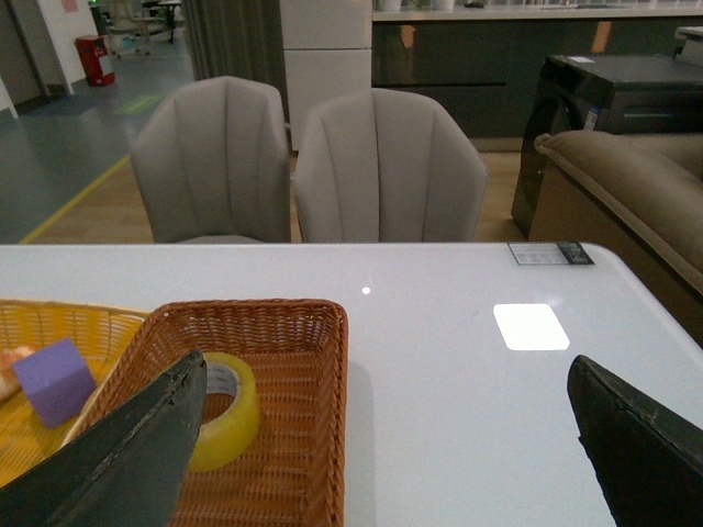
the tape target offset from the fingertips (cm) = 12 to the left, then 27 down, then 20 forward
